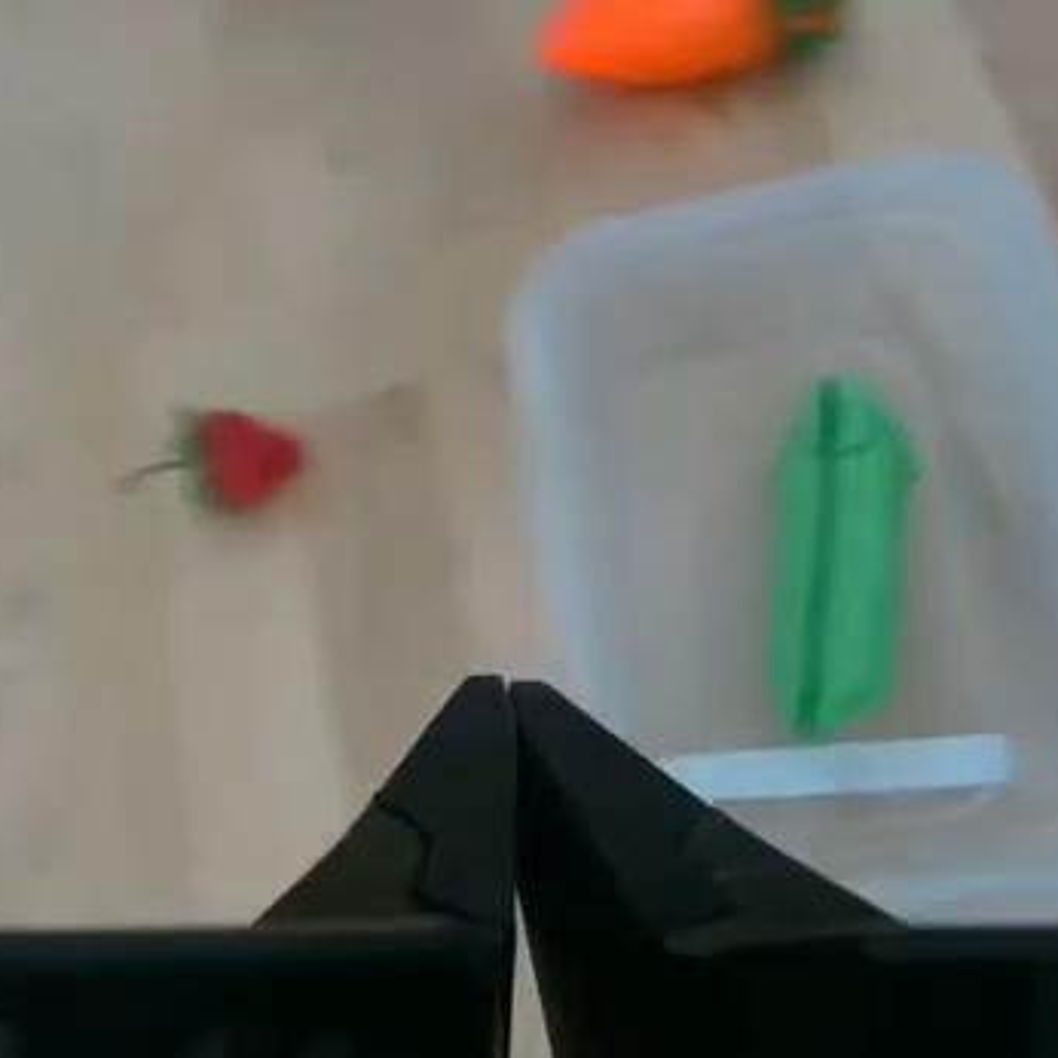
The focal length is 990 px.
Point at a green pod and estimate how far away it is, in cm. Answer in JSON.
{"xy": [842, 478], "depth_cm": 23.5}
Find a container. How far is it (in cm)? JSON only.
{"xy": [1007, 805], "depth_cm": 23.5}
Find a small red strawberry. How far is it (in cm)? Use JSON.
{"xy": [240, 457], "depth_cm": 29.4}
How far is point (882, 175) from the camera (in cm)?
23.1
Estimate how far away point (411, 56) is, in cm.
33.9
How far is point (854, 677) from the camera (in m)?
0.223
